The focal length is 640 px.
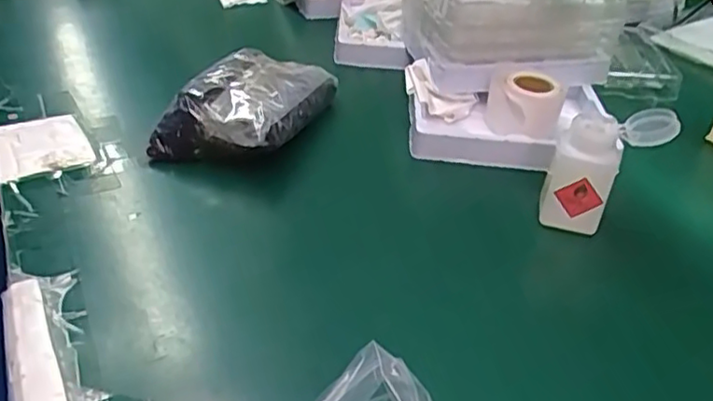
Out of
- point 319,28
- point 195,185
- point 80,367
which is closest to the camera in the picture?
point 80,367

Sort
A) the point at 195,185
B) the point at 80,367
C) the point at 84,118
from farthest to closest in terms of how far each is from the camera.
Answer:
the point at 84,118 > the point at 195,185 > the point at 80,367

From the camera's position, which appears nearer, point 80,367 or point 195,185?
point 80,367

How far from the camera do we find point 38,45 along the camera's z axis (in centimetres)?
85.0

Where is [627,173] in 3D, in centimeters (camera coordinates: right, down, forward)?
(28.6, -2.8, 68.1)

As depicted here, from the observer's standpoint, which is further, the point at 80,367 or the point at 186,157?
the point at 186,157

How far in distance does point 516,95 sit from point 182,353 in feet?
1.443

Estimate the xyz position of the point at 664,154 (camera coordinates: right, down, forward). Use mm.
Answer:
(349, -52, 731)

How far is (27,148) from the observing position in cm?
65.1

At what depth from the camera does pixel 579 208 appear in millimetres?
581

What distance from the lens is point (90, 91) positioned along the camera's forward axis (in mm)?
741

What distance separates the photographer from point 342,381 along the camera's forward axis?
321 mm

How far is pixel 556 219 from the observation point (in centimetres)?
59.8

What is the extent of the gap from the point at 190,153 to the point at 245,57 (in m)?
0.135

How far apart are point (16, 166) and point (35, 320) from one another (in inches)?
8.73

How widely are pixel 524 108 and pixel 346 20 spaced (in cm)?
33.3

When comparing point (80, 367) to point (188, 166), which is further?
point (188, 166)

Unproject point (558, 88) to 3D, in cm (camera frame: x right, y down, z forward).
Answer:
(21.9, -12.2, 69.9)

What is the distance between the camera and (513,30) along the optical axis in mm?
724

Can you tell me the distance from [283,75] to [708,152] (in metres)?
0.507

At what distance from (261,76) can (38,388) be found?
381 millimetres

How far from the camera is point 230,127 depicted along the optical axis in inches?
24.52

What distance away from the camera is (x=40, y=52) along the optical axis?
2.783ft
